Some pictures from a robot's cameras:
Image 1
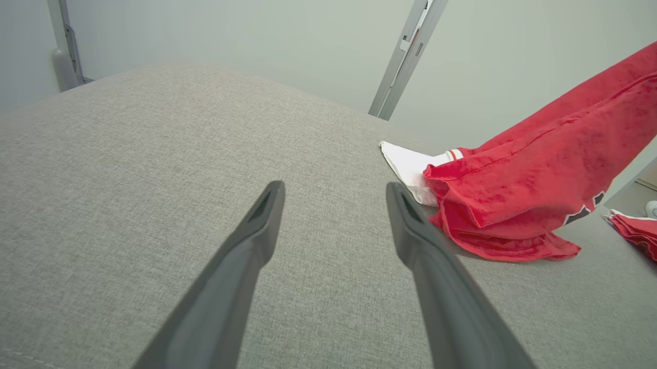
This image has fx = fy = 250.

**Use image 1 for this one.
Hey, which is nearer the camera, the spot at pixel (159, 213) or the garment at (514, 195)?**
the spot at pixel (159, 213)

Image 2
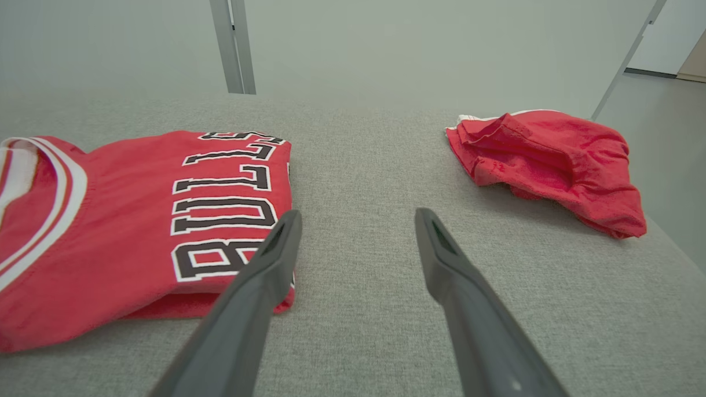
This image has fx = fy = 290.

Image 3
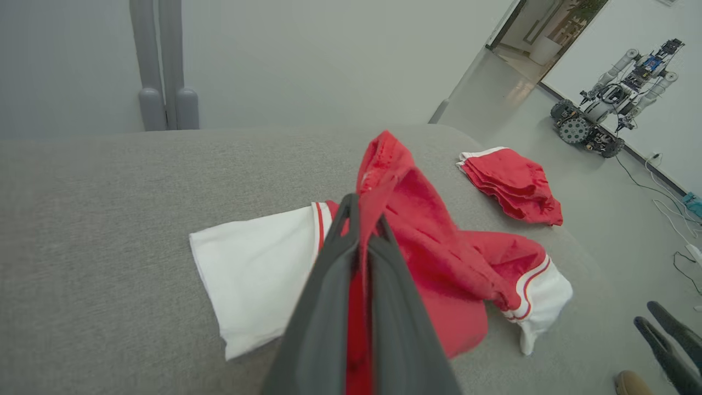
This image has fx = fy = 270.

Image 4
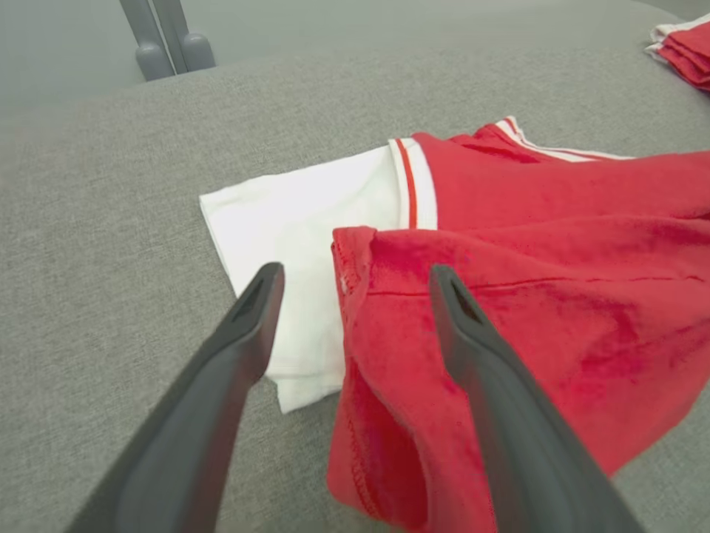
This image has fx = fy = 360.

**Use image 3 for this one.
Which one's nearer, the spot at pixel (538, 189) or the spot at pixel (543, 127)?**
the spot at pixel (538, 189)

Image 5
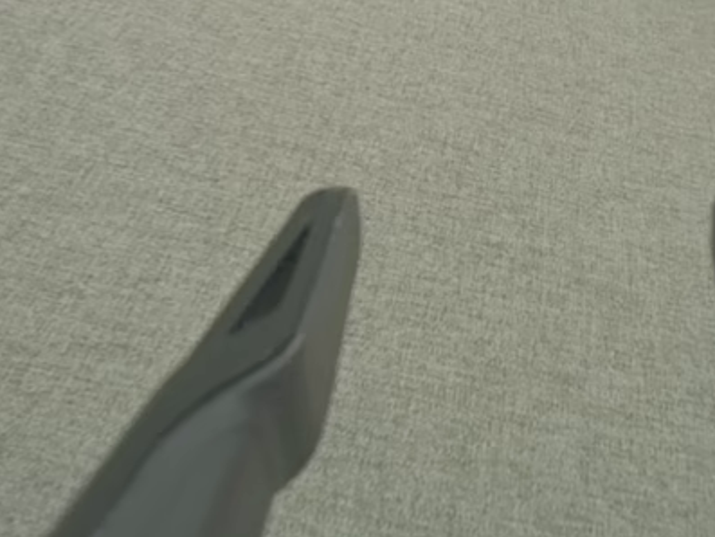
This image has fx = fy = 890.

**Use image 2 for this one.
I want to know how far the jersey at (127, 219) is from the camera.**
17.0cm

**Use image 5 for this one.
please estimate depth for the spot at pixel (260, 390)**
8.1cm

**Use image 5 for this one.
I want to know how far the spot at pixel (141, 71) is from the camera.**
27.1cm

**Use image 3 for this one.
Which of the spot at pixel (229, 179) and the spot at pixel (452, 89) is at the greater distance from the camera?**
the spot at pixel (452, 89)

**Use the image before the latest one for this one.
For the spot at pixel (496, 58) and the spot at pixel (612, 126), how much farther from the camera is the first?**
4.1cm

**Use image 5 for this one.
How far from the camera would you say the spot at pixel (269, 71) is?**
27.7cm

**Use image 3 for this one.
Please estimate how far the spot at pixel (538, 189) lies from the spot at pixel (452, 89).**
80.8cm

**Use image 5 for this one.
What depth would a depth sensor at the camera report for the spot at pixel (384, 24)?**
30.5cm

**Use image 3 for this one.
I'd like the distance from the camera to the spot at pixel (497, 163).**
47.4cm

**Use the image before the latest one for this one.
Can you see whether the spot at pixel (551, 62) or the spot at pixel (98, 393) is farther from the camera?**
the spot at pixel (551, 62)

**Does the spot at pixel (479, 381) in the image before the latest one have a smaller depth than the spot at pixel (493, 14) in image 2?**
yep

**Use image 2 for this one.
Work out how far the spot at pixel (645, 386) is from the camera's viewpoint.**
15.9cm

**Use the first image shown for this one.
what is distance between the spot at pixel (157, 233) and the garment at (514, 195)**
31.3cm

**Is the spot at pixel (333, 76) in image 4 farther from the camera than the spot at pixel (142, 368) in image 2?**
yep

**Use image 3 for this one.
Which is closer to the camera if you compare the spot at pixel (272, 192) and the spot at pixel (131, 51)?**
the spot at pixel (272, 192)

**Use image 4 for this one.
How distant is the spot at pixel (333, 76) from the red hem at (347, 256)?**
19.6cm

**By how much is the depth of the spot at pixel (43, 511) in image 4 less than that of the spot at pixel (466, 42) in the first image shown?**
55.2cm

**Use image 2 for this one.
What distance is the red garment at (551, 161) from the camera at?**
24.2cm

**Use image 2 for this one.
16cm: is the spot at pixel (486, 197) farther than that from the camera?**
yep

